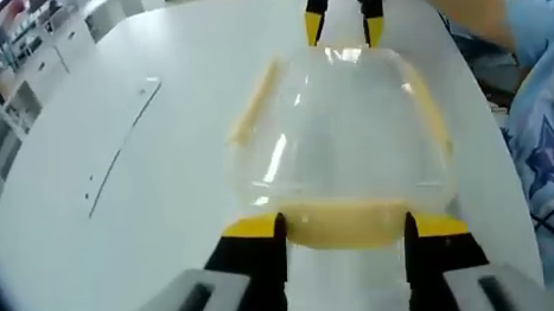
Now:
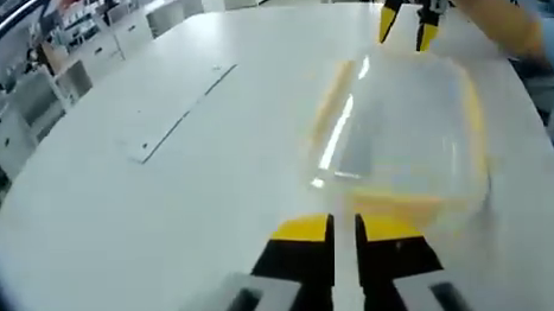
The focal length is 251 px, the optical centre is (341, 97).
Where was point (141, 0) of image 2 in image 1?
[80, 2]
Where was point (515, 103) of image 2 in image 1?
[471, 110]
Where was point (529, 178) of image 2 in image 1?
[488, 205]
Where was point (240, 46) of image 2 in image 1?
[166, 57]
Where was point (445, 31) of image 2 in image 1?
[391, 19]
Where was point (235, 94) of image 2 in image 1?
[162, 124]
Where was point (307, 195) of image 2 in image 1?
hidden
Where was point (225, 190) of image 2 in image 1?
[169, 248]
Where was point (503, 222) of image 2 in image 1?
hidden
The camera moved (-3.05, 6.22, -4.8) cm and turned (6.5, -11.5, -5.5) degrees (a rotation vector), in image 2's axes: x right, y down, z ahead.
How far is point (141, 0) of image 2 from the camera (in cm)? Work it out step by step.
In image 1: (80, 2)
Lens distortion: too large to triangulate
Estimated depth ≈ 323.9 cm
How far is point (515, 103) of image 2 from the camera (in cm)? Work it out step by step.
In image 1: (471, 110)
Lens distortion: too large to triangulate
Estimated depth ≈ 32.1 cm
